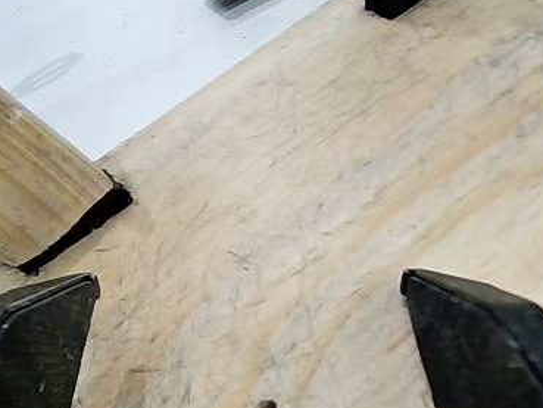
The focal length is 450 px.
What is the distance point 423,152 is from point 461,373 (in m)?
0.065

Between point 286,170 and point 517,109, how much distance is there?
0.201 feet

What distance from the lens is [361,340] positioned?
0.303ft

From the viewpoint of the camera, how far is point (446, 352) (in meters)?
0.078

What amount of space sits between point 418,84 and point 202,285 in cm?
8.6

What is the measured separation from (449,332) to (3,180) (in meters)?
0.120

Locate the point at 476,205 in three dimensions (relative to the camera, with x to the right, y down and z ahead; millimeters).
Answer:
(48, 1, 108)

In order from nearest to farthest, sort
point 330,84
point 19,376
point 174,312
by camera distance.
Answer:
point 19,376 < point 174,312 < point 330,84

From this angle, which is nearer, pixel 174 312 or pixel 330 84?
pixel 174 312

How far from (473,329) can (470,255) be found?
0.108 feet

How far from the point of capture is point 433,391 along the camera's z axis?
0.266ft

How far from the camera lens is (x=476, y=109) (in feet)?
0.414

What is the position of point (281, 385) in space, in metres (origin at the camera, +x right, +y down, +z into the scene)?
(0.002, 0.039, 0.092)

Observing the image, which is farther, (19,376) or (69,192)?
(69,192)

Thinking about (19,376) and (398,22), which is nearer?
(19,376)

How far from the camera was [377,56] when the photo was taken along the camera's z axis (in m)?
0.154

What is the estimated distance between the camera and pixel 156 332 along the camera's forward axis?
0.111m

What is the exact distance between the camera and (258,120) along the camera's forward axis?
15.3cm

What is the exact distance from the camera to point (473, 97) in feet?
0.423

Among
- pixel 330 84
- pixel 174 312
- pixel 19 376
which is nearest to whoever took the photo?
pixel 19 376

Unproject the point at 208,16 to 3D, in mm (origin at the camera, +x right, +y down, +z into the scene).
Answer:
(-34, -98, 250)

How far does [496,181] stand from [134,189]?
10.9 centimetres

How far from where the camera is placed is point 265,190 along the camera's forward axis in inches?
5.08
